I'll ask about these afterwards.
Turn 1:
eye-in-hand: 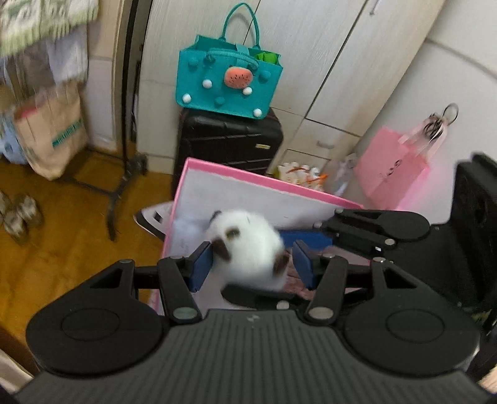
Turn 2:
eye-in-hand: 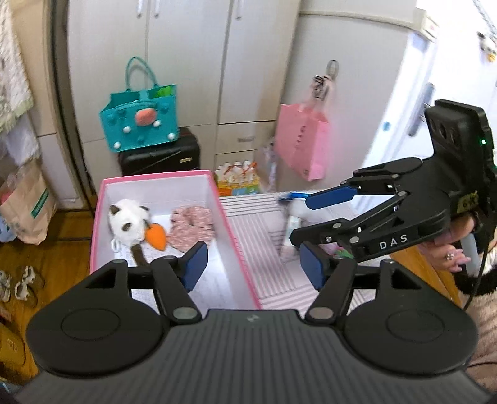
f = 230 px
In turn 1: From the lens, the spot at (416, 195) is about 0.68 m away.
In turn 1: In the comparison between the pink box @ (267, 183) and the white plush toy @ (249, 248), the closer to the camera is the white plush toy.
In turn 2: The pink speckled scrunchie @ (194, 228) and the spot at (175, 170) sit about 0.62 m from each other.
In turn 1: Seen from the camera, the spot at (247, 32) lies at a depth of 0.66 m.
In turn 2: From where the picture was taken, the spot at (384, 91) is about 0.61 m away.
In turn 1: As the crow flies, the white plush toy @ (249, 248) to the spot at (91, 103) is 1.19 m.
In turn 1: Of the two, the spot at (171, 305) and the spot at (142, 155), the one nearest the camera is the spot at (171, 305).
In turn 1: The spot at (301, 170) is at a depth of 1.17 m.
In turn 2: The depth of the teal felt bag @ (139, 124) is 0.76 m.
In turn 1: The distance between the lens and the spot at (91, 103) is 0.89 m.
